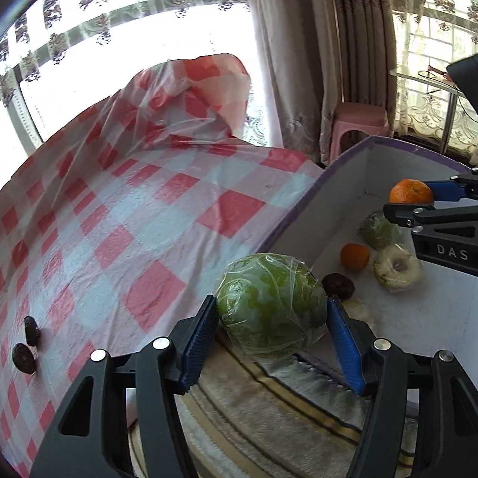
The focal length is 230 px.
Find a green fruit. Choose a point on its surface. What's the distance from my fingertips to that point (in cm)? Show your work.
Where the fingertips would meet: at (272, 303), depth ≈ 13.1 cm
Green fruit: at (272, 304), depth ≈ 9.6 cm
Forward = object depth - fingertip depth = 9.6 - 13.1 = -3.5 cm
Right of the fingertips ≈ 0.0 cm
Down from the fingertips ≈ -0.9 cm
Total distance = √(forward² + right² + down²) = √((-3.5)² + 0.0² + (-0.9)²) = 3.6 cm
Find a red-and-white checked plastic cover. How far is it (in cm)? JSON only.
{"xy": [109, 238], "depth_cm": 24.1}
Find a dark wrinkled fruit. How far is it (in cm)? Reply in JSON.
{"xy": [335, 284], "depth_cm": 25.1}
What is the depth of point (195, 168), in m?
0.302
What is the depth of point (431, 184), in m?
0.158
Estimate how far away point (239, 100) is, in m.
0.353
